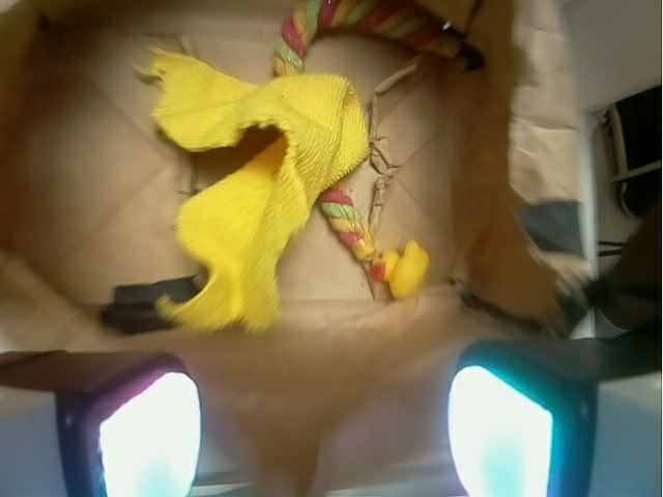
Find the depth of the spot at pixel [414, 234]. In inches, please.
8.1
camera to the spot at pixel [111, 206] distance pls
In inches, please.
7.0
depth check: the spot at pixel [577, 129] vs the spot at pixel [22, 114], which is farther
spot at pixel [22, 114]
Please tell me the depth of the spot at pixel [398, 62] as seen from the camera. In inches, please.
8.0
How far back from the lens is the spot at pixel [328, 189]? In inches, please.
7.6
If I'm looking through this camera, how far away is the spot at pixel [436, 205]? In inches, please.
8.2
